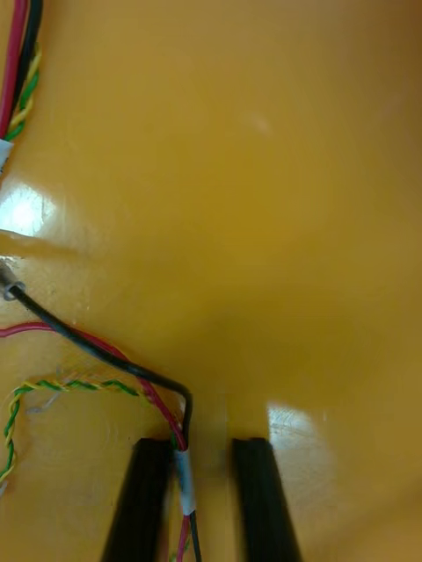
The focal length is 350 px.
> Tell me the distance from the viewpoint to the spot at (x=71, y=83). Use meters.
Somewhere near 0.069 m.
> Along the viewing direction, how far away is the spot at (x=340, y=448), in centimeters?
I'd estimate 9.8 cm.
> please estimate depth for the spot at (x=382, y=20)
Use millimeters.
About 64 mm.
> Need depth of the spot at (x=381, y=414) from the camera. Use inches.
Depth: 3.7 in.
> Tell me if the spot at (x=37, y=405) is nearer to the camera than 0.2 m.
Yep
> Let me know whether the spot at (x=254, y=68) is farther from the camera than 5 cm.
Yep
